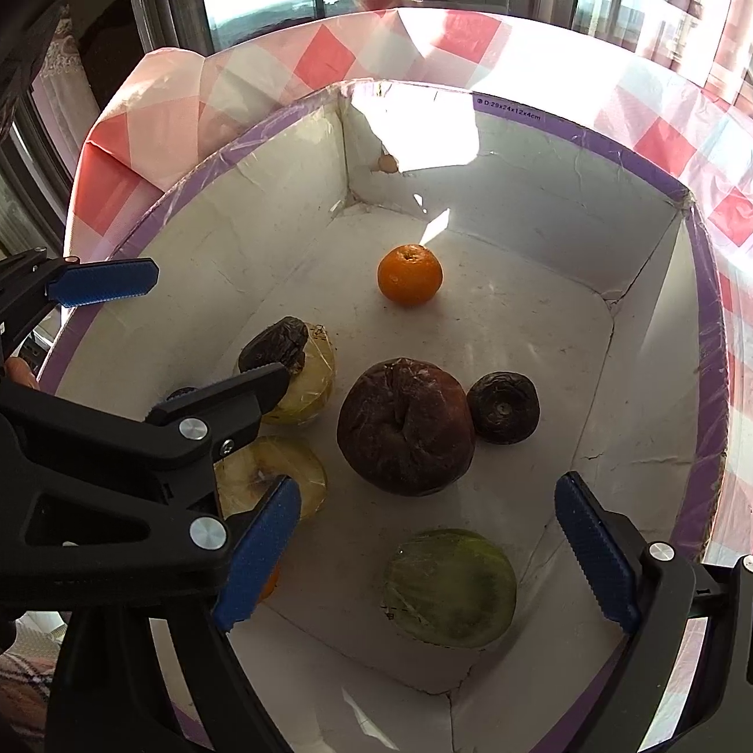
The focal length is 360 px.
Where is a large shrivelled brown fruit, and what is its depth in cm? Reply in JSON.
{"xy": [407, 435], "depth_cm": 14.8}
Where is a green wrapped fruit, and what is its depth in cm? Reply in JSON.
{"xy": [449, 588], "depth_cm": 13.8}
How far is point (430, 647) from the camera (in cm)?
15.5
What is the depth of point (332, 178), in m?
0.238
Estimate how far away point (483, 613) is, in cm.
13.2
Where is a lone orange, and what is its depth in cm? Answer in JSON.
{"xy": [410, 274], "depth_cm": 21.6}
